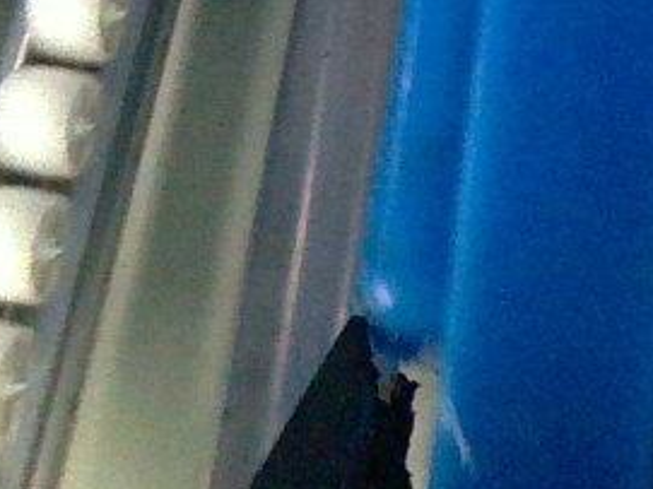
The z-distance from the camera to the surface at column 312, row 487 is 8 cm.
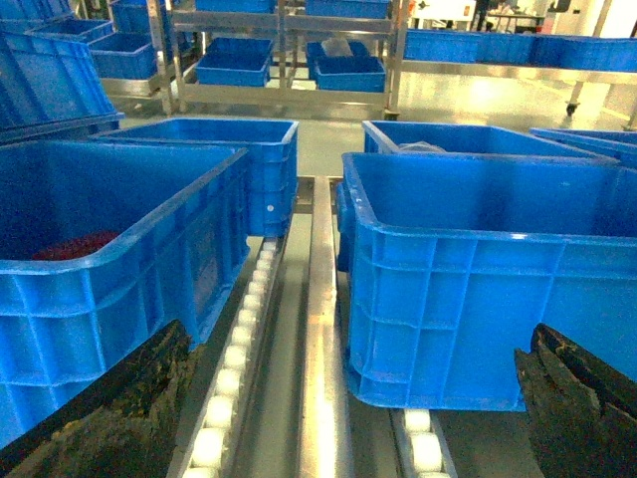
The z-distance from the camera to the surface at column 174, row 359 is 9 cm.
